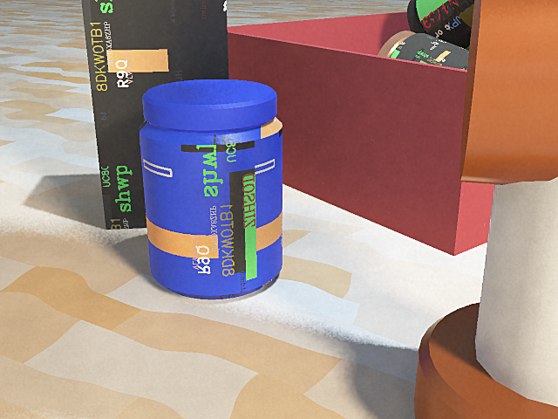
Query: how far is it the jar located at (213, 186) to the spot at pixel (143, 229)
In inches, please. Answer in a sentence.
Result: The spot at pixel (143, 229) lies at a distance from the jar located at (213, 186) of about 5.7 in.
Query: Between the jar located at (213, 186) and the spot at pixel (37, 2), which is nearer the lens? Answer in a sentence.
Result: Of the jar located at (213, 186) and the spot at pixel (37, 2), the one nearer the lens is the jar located at (213, 186).
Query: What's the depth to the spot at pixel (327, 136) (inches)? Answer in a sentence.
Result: The camera depth at the spot at pixel (327, 136) is 20.1 in.
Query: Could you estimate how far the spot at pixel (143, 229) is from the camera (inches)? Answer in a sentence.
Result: The estimated depth of the spot at pixel (143, 229) from the camera is 18.9 in.
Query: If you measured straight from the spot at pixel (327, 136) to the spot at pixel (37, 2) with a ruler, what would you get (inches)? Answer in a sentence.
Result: The spot at pixel (327, 136) and the spot at pixel (37, 2) are 92.0 in apart.
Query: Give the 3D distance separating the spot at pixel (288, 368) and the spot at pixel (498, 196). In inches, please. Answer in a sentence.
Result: The distance from the spot at pixel (288, 368) to the spot at pixel (498, 196) is 5.4 in.
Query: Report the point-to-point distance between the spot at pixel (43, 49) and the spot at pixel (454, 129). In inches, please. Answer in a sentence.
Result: The segment joining the spot at pixel (43, 49) and the spot at pixel (454, 129) has a length of 44.5 in.
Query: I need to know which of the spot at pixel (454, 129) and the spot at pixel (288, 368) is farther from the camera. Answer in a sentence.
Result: Of the spot at pixel (454, 129) and the spot at pixel (288, 368), the one with the larger depth is the spot at pixel (454, 129).
